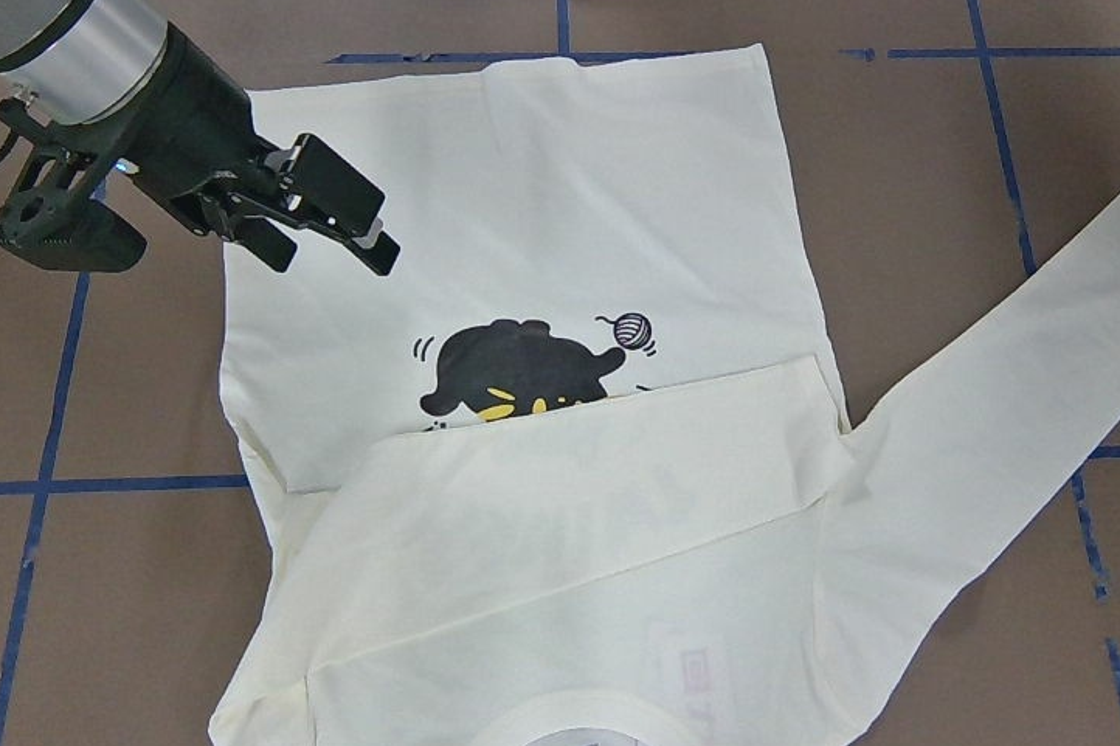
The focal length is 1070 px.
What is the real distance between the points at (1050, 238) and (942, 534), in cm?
30.1
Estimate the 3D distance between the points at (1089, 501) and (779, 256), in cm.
31.7
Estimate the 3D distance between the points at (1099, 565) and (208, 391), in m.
0.705
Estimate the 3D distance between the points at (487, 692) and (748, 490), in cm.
24.4
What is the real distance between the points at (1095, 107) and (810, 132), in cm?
27.7
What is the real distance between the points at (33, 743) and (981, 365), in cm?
75.9
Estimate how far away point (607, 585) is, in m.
0.795
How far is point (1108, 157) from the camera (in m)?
0.982
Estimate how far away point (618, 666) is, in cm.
77.3
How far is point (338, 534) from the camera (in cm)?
77.3
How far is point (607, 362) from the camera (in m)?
0.871
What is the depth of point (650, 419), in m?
0.848
